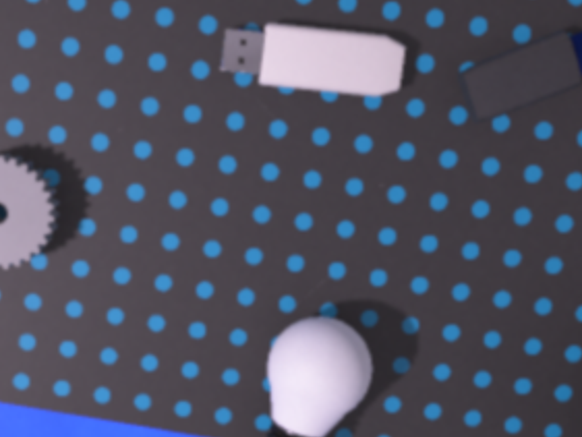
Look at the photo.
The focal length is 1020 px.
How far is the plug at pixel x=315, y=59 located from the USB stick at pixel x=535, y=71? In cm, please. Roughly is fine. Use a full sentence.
In the real scene, the plug at pixel x=315, y=59 and the USB stick at pixel x=535, y=71 are separated by 6cm, point to point.
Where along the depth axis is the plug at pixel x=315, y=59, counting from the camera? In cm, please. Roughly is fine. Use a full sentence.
In this image, the depth of the plug at pixel x=315, y=59 is roughly 31cm.
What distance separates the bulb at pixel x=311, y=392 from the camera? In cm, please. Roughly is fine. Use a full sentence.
By my estimate, the bulb at pixel x=311, y=392 is 30cm from the camera.
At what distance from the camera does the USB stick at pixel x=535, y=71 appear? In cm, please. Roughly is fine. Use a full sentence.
The USB stick at pixel x=535, y=71 has a depth from the camera of 32cm.
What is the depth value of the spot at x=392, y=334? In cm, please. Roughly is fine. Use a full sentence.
The camera sees the spot at x=392, y=334 at a depth of 33cm.
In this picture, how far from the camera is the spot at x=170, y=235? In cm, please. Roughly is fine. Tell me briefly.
The depth at the spot at x=170, y=235 is 32cm.
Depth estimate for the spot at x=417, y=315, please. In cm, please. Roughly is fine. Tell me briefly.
The depth at the spot at x=417, y=315 is 33cm.
